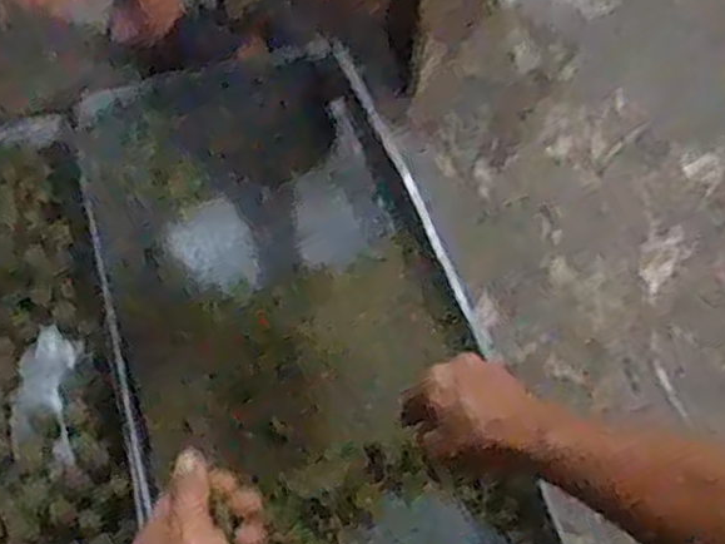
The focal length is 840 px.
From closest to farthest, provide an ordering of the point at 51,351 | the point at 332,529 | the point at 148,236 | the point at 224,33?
the point at 332,529, the point at 51,351, the point at 148,236, the point at 224,33

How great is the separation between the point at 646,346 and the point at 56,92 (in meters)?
0.883

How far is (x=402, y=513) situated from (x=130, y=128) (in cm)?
61.9

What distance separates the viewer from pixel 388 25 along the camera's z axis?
1142 millimetres

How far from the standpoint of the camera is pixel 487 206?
110.4cm

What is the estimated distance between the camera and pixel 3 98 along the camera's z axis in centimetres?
120.6

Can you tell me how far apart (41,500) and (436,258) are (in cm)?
49.9

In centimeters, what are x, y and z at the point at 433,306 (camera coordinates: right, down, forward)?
(7.4, 4.1, 93.5)

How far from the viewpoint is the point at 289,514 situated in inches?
31.85

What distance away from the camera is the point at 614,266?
105.7cm

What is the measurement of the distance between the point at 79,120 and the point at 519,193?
0.576 m

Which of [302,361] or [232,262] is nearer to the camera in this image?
[302,361]

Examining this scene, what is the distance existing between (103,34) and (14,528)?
73.7cm

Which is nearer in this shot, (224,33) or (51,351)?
(51,351)

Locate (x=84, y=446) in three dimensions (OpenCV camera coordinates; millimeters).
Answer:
(-291, 181, 832)

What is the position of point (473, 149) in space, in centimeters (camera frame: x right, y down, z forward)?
(13.8, -15.2, 113.5)

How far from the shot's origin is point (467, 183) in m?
1.116

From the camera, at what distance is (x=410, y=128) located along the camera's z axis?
1.129m

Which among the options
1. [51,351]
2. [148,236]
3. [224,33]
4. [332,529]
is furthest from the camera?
[224,33]

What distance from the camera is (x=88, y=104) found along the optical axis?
1107mm

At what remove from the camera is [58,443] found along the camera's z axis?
0.839 m

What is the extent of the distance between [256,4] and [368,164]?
29.8cm

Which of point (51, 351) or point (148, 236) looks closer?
point (51, 351)
